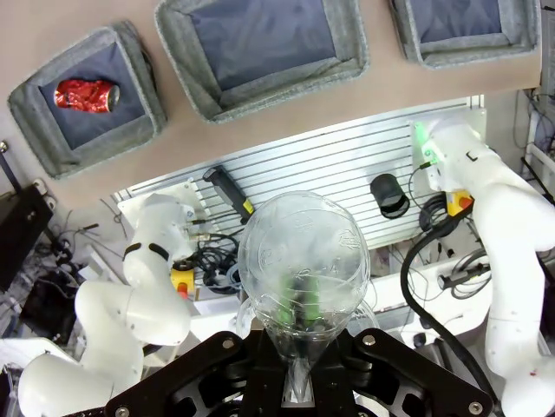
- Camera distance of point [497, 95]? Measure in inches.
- Somewhere near 56.3 inches.
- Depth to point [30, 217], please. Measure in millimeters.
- 1482 millimeters or so.
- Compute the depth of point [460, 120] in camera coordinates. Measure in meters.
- Estimated at 0.700 meters.
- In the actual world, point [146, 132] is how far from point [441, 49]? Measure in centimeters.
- Approximately 57.3 centimeters.
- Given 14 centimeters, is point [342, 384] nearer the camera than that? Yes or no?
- yes
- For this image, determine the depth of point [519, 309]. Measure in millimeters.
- Maybe 419 millimeters.
